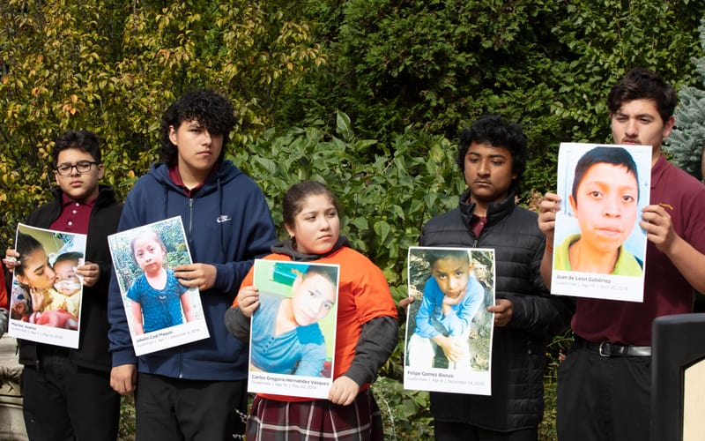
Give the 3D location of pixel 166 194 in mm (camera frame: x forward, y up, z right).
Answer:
(3645, 112, -801)

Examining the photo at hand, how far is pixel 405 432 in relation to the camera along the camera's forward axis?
4746 mm

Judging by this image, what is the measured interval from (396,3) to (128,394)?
26.9ft

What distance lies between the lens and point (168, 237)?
11.4 ft

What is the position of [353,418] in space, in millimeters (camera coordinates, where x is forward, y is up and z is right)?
(3211, -752, 5)

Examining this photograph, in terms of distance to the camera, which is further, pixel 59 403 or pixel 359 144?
pixel 359 144

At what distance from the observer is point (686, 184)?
290 cm

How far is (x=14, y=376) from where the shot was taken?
18.7 ft

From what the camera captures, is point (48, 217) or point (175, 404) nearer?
point (175, 404)

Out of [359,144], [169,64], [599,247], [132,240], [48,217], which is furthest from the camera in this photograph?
[169,64]

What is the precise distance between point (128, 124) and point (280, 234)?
12.2 ft

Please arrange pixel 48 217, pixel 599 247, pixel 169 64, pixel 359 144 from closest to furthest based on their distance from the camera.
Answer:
pixel 599 247 < pixel 48 217 < pixel 359 144 < pixel 169 64

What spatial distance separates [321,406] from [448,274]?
0.69 m

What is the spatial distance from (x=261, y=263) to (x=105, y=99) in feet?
18.8

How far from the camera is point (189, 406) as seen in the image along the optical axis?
3.50 metres

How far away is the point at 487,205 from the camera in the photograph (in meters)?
3.43

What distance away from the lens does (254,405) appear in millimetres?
3355

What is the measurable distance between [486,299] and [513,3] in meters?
7.96

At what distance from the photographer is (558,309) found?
332 centimetres

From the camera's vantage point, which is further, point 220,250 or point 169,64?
point 169,64

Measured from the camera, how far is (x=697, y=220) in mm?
2850

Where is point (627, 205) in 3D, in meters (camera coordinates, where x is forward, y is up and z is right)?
(2.89, 0.05, 0.94)

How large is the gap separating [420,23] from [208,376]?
7647 millimetres
